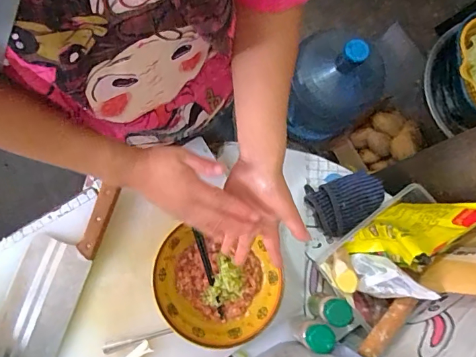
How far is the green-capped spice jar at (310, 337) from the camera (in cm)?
62.4
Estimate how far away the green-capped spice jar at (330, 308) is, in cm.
62.1
